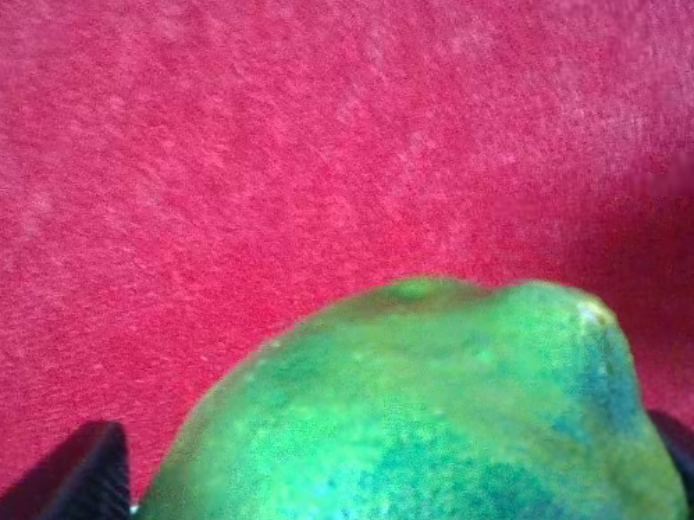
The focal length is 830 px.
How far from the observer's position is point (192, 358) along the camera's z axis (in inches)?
10.60

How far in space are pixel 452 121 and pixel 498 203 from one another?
0.028 meters

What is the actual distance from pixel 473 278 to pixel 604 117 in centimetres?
5.9

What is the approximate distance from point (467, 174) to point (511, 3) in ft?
0.155

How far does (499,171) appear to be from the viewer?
0.239 meters

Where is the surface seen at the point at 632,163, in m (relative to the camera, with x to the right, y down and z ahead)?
(0.079, -0.027, 0.236)

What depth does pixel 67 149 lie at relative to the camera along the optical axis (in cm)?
24.5

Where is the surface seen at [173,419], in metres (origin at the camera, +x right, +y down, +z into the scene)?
(-0.058, 0.053, 0.279)

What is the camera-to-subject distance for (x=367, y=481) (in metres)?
0.082

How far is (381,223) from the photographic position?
0.247 meters

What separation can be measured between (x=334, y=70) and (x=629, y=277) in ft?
0.345

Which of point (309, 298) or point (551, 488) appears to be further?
point (309, 298)

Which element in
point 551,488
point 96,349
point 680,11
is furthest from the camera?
point 96,349

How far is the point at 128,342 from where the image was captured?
26.9 centimetres

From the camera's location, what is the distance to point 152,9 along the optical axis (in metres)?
0.228

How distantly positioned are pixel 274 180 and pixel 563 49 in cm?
8.7

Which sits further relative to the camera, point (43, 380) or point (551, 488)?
point (43, 380)

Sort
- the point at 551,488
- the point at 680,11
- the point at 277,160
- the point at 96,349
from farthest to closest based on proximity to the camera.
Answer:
1. the point at 96,349
2. the point at 277,160
3. the point at 680,11
4. the point at 551,488

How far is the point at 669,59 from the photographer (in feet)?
0.736

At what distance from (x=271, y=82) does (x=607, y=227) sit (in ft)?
0.342

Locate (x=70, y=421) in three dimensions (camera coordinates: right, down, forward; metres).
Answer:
(-0.093, 0.055, 0.282)

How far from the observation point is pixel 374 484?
8.2 centimetres

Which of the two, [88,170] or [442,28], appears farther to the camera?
[88,170]
